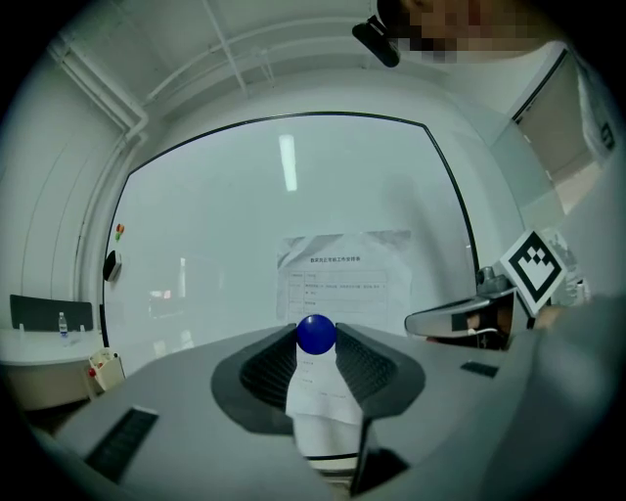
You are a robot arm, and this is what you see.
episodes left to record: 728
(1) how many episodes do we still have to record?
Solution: There are 728 episodes left to record.
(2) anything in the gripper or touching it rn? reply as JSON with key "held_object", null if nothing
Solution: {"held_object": "round blue object"}
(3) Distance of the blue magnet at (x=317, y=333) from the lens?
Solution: 0.102 m
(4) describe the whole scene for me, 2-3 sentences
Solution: A wide-angle camera looks over a gripper toward a large black-framed whiteboard with a printed sheet of paper on it and a round blue object between the jaws. On the left there's a white table with a bottle and a dark chair back behind it, and on the right a black-and-white square fiducial marker. Part of a person with a pixelated face shows at the top right.
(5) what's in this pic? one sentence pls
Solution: A fisheye view of a gripper in front of a whiteboard, with a round blue object between its jaws and a printed sheet of paper on the board.
